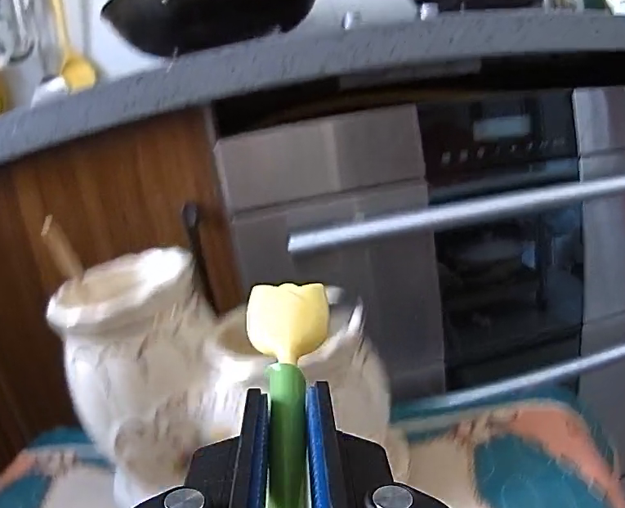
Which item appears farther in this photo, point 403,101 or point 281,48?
point 403,101

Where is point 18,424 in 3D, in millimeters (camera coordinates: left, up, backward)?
(374, -214, -536)

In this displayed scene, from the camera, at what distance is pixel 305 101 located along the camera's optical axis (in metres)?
0.530

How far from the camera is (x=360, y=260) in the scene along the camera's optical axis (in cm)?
51.6

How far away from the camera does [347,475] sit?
8.9 centimetres

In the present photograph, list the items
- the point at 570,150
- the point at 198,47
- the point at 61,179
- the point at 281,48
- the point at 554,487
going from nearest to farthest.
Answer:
the point at 554,487 < the point at 281,48 < the point at 61,179 < the point at 570,150 < the point at 198,47

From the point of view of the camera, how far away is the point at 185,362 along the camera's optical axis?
0.237m

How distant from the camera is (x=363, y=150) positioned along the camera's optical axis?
1.597 feet

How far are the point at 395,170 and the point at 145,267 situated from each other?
292 millimetres

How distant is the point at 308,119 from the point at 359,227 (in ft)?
0.395

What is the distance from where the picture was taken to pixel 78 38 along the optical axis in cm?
92.4

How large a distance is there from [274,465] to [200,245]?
1.269ft

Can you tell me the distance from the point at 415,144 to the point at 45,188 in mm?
381

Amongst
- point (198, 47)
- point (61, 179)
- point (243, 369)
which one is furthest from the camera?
point (198, 47)

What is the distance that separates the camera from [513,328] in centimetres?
55.7

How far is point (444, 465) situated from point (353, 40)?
35.9cm

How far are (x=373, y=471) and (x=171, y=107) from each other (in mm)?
409

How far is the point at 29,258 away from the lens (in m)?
0.483

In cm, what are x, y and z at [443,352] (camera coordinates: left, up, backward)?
(-15.1, -11.2, -55.7)

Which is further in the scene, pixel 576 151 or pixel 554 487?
pixel 576 151

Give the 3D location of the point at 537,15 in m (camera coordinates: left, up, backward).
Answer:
(-0.230, 0.244, -0.435)

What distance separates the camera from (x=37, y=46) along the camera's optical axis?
890 millimetres
